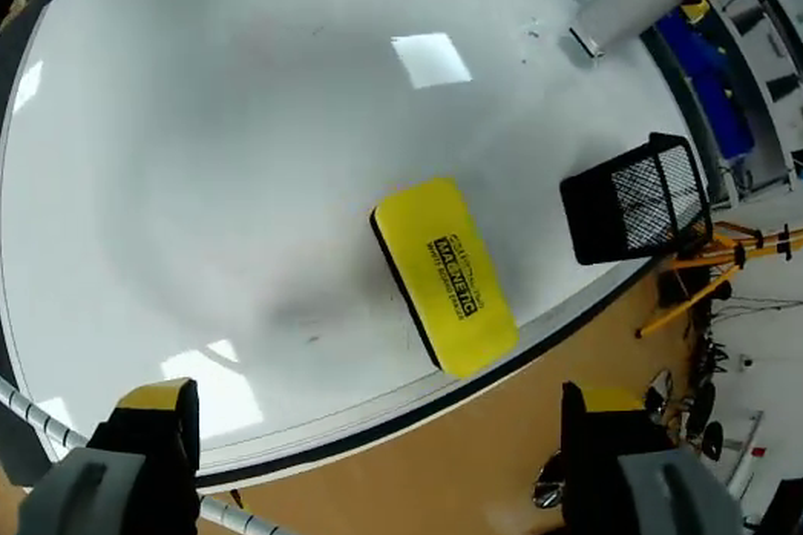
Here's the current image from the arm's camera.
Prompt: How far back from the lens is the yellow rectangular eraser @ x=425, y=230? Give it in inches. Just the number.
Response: 6.8

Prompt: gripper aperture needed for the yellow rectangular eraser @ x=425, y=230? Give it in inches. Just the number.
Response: 2.1

